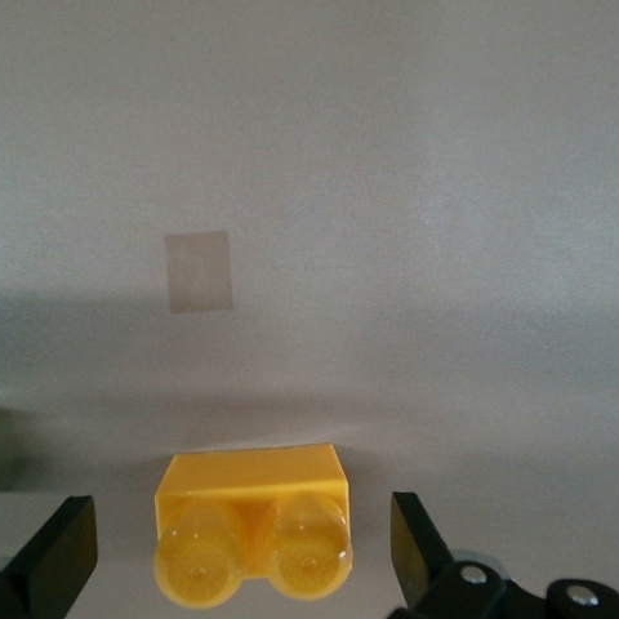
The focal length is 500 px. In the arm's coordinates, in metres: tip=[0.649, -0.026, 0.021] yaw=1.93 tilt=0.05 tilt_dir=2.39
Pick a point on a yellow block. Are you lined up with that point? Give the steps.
Yellow block: pixel (249, 512)
Spot straight below the gripper: (246, 504)
Gap right in the picture ~ 0.001 m
Gap up in the picture ~ 0.000 m
Picture right, in the arm's axes = (cos(yaw), sin(yaw)) = (cos(1.93), sin(1.93)) = (-0.352, 0.936)
Picture up, in the arm's axes = (-sin(yaw), cos(yaw)) = (-0.936, -0.352)
Move = gap right * picture right + gap up * picture up = 0.001 * (-0.352, 0.936) + 0.000 * (-0.936, -0.352) = (0.000, 0.001) m
New position = tip + move = (0.649, -0.026) + (0.000, 0.001) = (0.649, -0.025) m
Length of the move = sqrt(0.000**2 + 0.001**2) = 0.001 m
Lined up (within 0.02 m)? 0.001 < 0.02, so yes
